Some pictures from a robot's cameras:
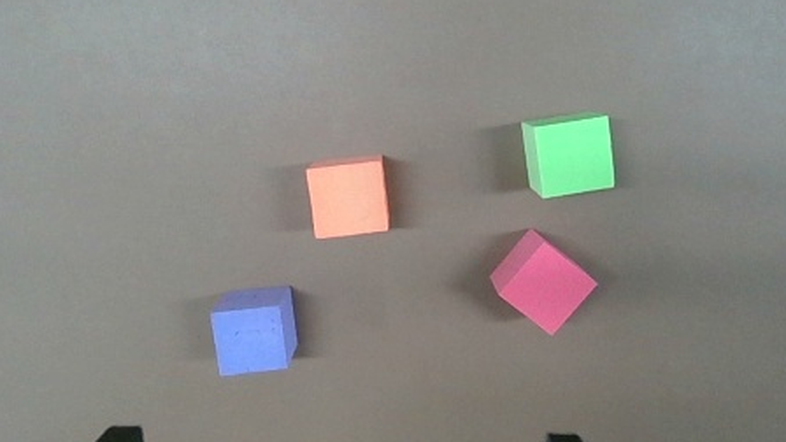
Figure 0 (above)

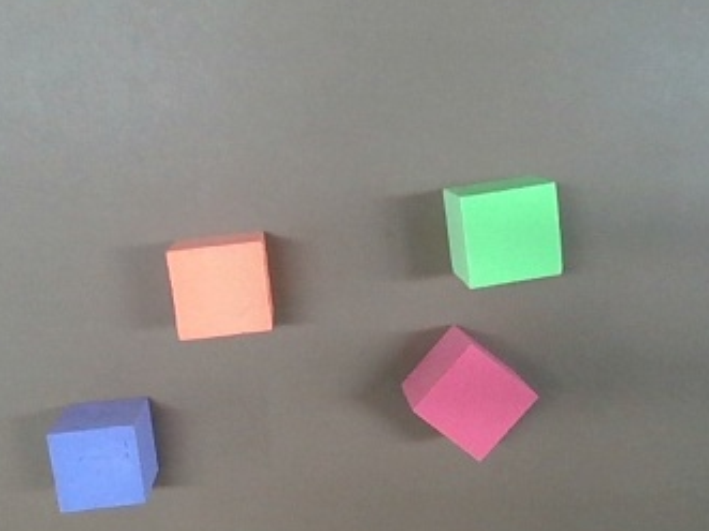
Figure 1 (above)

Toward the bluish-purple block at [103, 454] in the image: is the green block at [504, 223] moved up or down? down
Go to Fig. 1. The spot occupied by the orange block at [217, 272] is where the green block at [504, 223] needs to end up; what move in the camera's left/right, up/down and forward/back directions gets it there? left by 18.2 cm; down by 3.0 cm; forward by 1.4 cm
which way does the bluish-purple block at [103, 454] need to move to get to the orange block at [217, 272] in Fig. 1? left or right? right
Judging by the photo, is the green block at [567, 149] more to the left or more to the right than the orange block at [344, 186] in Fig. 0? right
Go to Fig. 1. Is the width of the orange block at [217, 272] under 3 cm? no
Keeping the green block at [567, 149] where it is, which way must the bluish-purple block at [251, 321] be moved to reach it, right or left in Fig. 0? right
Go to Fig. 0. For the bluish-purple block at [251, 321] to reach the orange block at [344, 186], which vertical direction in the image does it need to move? up
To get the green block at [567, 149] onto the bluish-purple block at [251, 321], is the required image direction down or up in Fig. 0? down
